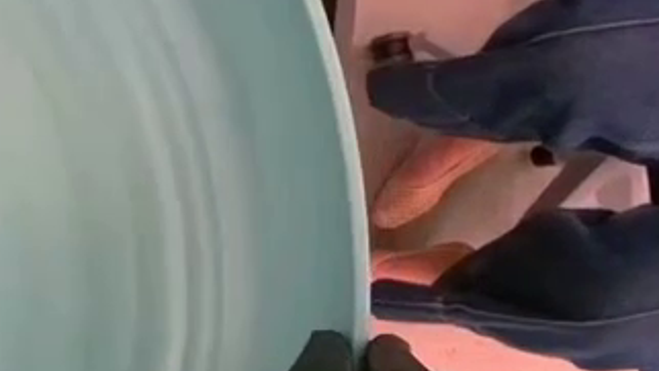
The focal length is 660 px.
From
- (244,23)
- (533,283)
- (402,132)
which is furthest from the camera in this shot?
(402,132)

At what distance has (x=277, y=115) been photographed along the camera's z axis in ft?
0.409

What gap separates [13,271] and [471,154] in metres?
0.958

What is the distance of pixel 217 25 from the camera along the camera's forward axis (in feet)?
0.412

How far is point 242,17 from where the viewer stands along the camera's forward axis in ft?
0.401

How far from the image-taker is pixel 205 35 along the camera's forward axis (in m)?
0.127

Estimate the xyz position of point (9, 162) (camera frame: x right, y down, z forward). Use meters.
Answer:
(-0.069, -0.005, 0.138)

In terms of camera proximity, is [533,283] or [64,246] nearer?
[64,246]

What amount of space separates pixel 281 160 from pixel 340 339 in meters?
0.040

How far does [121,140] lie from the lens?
5.42 inches

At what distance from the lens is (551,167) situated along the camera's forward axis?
46.92 inches

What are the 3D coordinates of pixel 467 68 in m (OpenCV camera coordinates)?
(0.126, -0.106, 0.640)

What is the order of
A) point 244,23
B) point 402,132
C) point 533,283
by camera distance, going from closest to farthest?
point 244,23, point 533,283, point 402,132

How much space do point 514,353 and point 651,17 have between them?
0.735m

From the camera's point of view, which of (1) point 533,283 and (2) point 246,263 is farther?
(1) point 533,283

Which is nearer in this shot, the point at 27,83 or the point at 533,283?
the point at 27,83

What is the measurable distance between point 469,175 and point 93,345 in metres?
0.998

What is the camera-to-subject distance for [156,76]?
133 millimetres

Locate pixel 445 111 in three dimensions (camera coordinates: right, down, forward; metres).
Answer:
(0.109, -0.069, 0.659)

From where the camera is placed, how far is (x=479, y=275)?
2.211 ft

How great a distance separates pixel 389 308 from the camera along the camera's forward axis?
73.0cm

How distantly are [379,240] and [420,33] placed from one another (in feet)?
1.106
